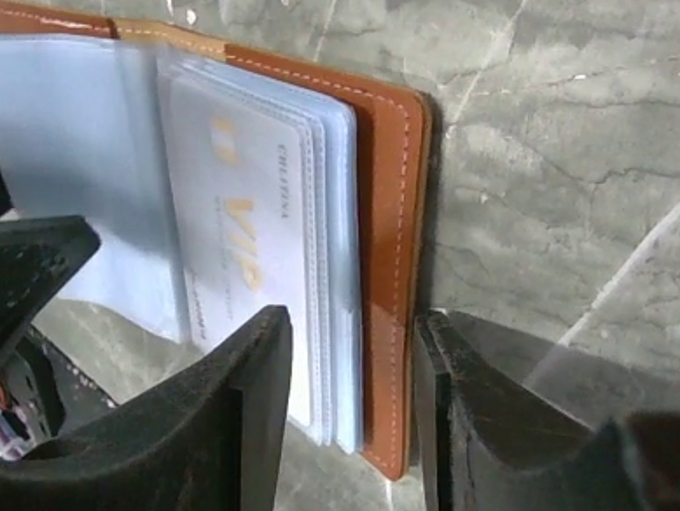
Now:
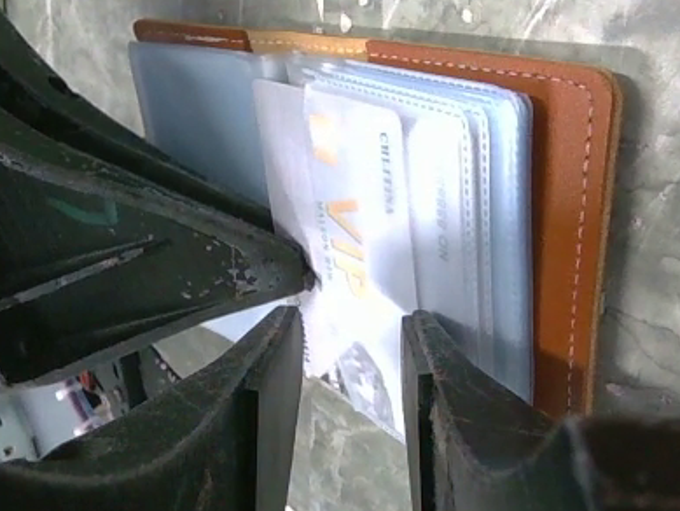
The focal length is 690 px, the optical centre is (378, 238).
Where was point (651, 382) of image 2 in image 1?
[466, 300]
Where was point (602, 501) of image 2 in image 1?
on the gripper
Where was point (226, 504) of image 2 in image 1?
on the gripper
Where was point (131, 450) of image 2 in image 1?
on the gripper
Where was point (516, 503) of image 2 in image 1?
on the gripper
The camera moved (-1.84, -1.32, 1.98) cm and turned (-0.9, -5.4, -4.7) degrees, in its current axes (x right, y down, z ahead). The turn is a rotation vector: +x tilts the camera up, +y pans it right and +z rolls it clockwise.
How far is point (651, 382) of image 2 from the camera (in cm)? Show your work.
Match in image 1: (466, 300)
Lens distortion: small
With the camera's turn undone = (466, 300) rotated by (0.9, 5.4, 4.7) degrees = (528, 300)
Shift in x = 528 − 651 = -123 px
Pixels from centre = 528 − 378 = 150 px
Depth = (focal length × move right − pixels from centre × move ahead) ÷ shift = (690 × (-1.84) − 150 × 1.98) ÷ (-123) = (-1269.6 − 297) ÷ (-123) = -1566.6 ÷ (-123) = 12.7 cm
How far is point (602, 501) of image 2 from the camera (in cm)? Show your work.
Match in image 1: it moves with the camera, so can't triangulate
Estimated depth ≈ 3.2 cm
